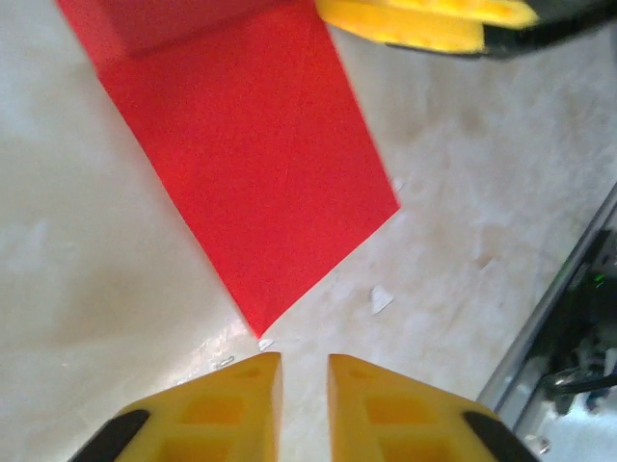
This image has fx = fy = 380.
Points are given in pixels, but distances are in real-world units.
The direct distance between pixel (221, 337) and pixel (63, 155) works out to 0.073m.
The estimated distance from pixel (292, 110) to pixel (462, 216) is 0.129m.
From the viewpoint of this photo, pixel (462, 216) is 0.223m away.
The distance between the lens and pixel (292, 110) is 0.150m.
Measured in 3D, the distance from pixel (83, 305) to pixel (155, 226) is 0.030m.
In terms of distance to the camera, between pixel (221, 337) and pixel (63, 155) the larger belongs to pixel (221, 337).
In this photo, of pixel (519, 238) and pixel (155, 226), the more distant one is pixel (519, 238).
